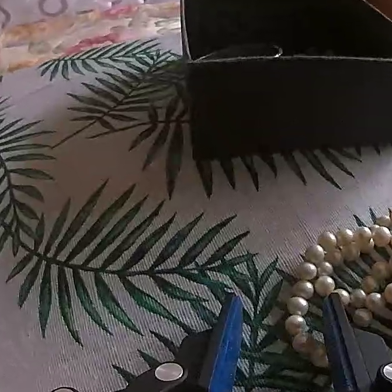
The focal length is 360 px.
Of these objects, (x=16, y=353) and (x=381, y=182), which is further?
(x=381, y=182)

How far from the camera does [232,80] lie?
146 mm

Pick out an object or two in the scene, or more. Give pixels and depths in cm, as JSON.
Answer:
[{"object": "round table", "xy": [51, 285], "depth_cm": 14.1}, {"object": "open black box", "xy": [308, 75], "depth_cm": 14.5}]

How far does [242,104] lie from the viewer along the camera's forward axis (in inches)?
6.13

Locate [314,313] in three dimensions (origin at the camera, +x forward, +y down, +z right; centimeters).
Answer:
(12.1, 4.3, 4.2)

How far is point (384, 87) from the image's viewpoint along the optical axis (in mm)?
151

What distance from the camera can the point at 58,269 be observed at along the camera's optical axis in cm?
14.6

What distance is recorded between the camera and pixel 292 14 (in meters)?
0.23

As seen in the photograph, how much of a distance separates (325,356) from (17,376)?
0.381 feet

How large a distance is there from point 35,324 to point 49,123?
0.14 metres

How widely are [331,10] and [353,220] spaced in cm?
17.2

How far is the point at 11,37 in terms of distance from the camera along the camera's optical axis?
3.489ft

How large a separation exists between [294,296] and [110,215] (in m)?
0.09

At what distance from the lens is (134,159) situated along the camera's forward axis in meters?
0.19

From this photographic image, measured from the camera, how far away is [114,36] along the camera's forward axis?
1022mm

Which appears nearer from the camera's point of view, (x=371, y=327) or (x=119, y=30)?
(x=371, y=327)

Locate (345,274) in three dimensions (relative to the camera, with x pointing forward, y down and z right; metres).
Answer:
(0.128, 0.030, 0.057)

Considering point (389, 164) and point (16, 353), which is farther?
point (389, 164)
